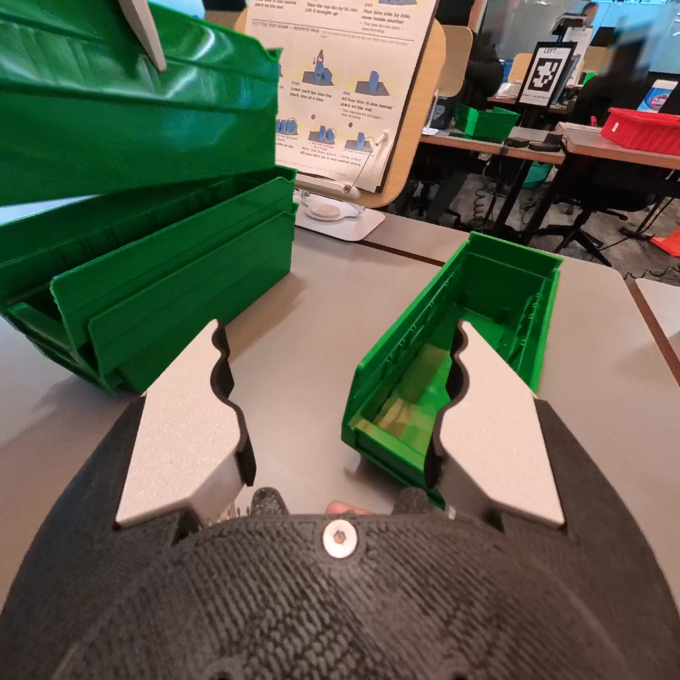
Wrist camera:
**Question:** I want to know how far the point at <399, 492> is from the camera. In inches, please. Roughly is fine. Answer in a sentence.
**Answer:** The depth is 9 in.

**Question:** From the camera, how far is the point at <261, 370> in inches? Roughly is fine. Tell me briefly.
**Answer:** Estimated at 12 in.

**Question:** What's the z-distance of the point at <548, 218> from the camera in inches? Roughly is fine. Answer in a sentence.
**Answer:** Its depth is about 106 in.

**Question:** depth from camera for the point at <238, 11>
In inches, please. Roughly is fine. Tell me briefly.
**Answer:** Looks like 58 in.

